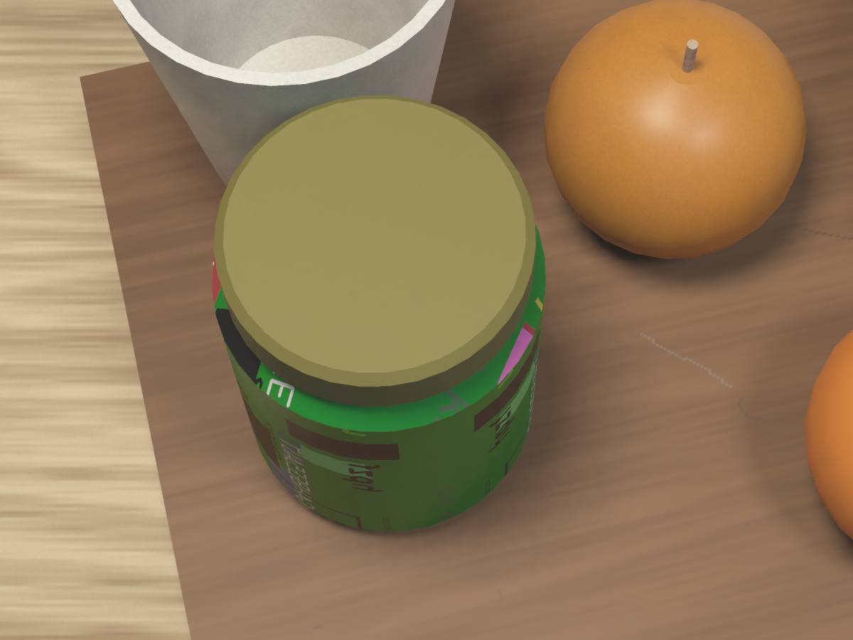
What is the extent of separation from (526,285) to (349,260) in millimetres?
34

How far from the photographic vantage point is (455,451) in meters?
0.380

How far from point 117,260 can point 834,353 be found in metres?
0.177

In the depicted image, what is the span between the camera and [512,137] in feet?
1.533

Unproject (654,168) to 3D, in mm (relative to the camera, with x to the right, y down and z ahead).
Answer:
(51, -34, 408)

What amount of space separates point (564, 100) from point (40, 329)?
5.56 inches

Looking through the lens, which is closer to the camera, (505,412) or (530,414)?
(505,412)

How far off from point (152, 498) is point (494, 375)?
0.369 ft

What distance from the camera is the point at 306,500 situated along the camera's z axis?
418mm

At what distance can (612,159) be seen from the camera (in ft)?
1.350

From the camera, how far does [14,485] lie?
1.426 ft

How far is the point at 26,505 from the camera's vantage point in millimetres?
433

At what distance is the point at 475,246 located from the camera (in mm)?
350

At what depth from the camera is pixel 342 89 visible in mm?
379

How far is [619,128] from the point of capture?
1.343ft

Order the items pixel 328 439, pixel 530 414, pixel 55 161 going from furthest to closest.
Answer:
1. pixel 55 161
2. pixel 530 414
3. pixel 328 439

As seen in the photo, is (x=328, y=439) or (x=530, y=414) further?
(x=530, y=414)

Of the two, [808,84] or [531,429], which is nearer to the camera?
[531,429]

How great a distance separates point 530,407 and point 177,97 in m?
0.106

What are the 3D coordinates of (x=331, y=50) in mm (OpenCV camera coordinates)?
(-25, -70, 474)

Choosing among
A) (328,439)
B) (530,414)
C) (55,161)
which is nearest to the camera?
(328,439)

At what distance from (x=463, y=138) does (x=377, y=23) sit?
0.112 meters

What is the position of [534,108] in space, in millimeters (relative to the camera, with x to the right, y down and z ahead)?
(28, -55, 471)
